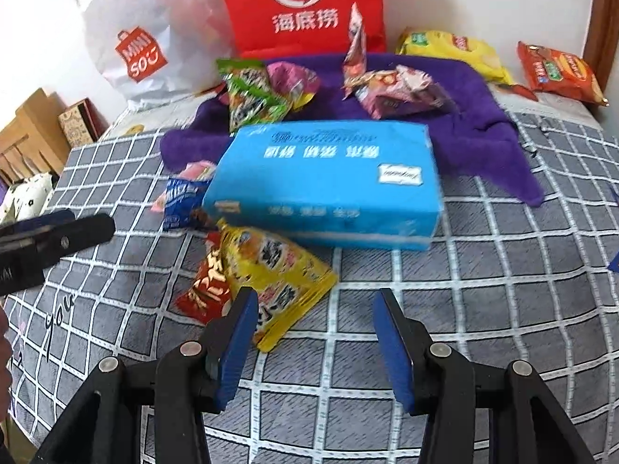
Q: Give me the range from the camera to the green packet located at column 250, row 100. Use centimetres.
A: 23.2 centimetres from the camera.
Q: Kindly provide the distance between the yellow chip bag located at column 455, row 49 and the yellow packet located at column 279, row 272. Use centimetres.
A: That's roughly 41.5 centimetres.
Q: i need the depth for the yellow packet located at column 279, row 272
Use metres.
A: 0.156 metres from the camera.
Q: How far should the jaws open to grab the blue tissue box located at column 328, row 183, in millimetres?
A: I'd put it at 91 millimetres.
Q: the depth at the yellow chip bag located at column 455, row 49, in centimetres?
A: The depth is 34.2 centimetres.
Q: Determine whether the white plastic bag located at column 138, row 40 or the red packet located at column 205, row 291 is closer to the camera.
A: The red packet sits closer.
